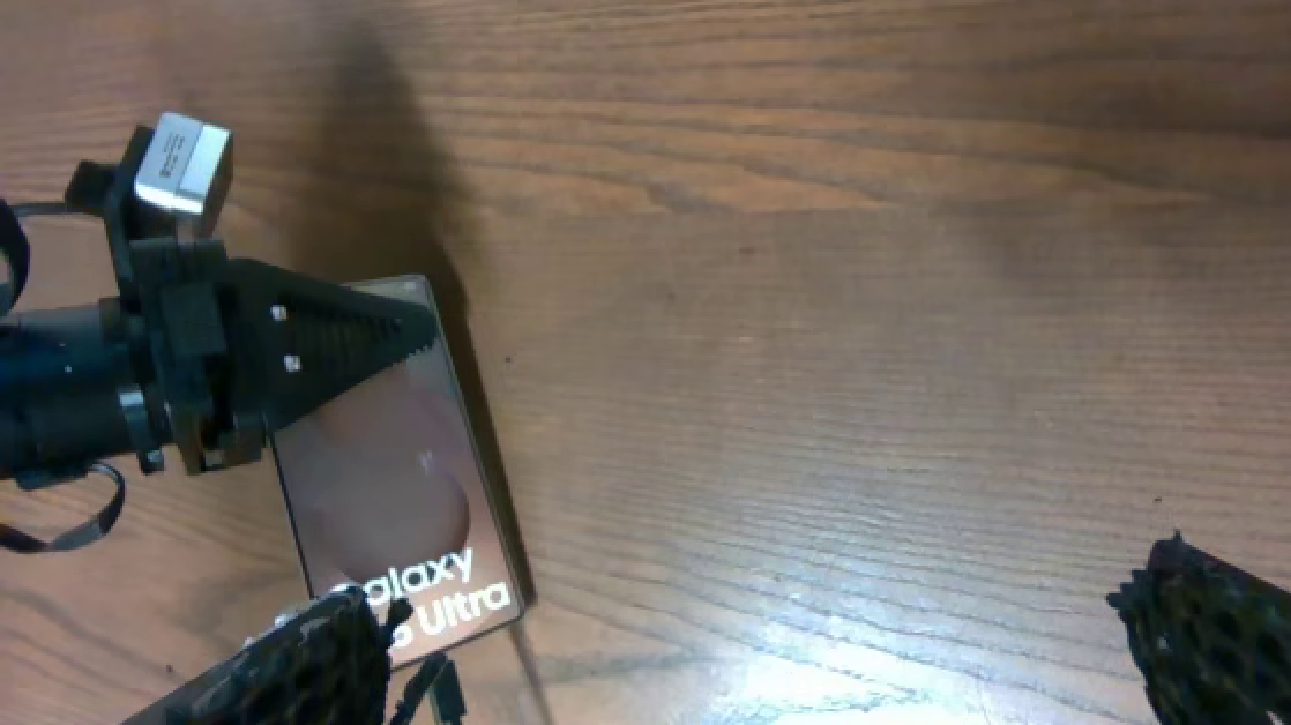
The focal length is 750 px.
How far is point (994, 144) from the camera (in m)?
0.27
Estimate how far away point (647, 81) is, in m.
0.33
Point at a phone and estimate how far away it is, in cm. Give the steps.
Pixel: (398, 529)
Edges: (352, 388), (437, 650)
Apparent size = √((437 − 352)² + (650 − 388)²) = 275 px
Real size ≈ 11.7 cm
Distance = focal length × real size ÷ apparent size = 750 × 11.7 ÷ 275 = 31.9 cm
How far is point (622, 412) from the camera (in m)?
0.32
